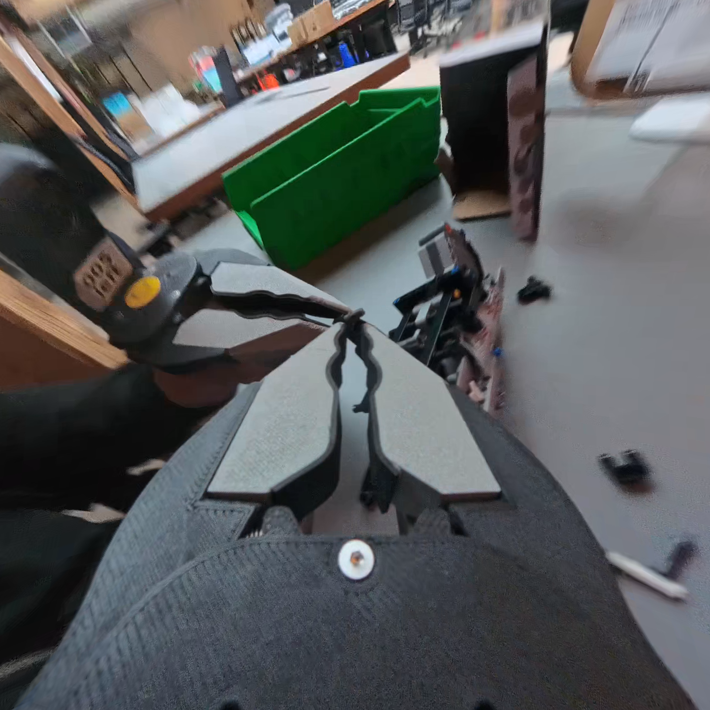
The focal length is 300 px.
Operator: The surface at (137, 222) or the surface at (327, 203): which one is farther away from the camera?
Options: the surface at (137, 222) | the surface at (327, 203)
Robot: the surface at (137, 222)
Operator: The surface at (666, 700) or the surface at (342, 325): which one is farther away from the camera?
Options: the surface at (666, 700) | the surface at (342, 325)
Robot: the surface at (342, 325)
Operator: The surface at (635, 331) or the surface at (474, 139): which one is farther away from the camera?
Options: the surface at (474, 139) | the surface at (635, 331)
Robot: the surface at (474, 139)
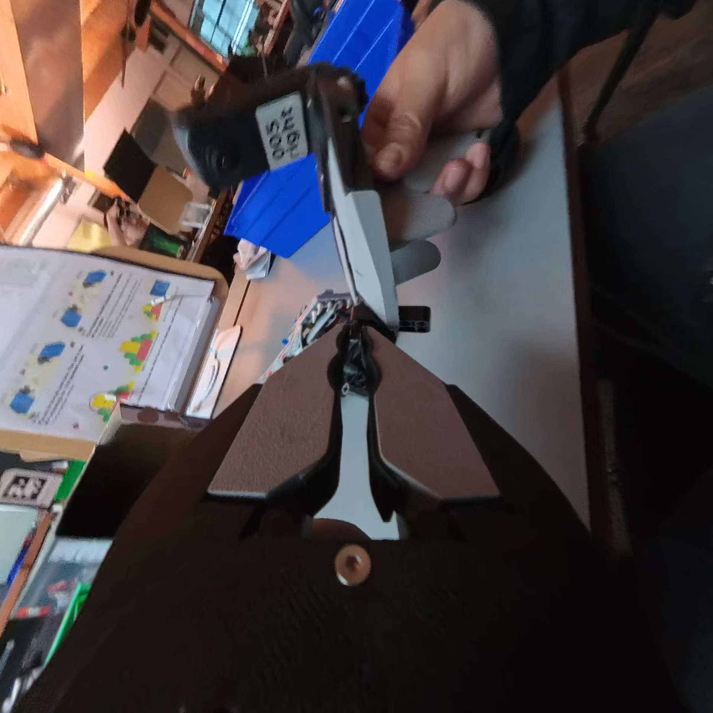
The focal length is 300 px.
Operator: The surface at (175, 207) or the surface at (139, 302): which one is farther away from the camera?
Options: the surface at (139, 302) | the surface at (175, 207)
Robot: the surface at (175, 207)
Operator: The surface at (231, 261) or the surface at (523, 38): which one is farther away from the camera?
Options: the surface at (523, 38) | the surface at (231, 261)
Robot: the surface at (231, 261)
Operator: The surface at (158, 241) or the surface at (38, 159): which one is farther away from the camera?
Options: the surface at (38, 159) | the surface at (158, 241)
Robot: the surface at (38, 159)
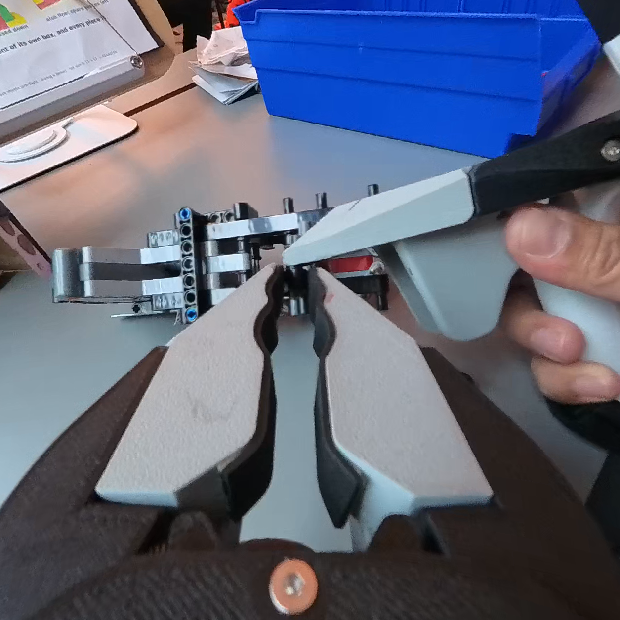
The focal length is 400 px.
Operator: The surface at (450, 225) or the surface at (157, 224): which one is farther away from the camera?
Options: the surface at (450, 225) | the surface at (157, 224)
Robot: the surface at (157, 224)
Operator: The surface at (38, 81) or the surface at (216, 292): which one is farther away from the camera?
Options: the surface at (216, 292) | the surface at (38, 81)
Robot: the surface at (38, 81)
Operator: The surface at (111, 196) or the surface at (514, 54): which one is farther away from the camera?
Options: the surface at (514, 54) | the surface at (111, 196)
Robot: the surface at (111, 196)
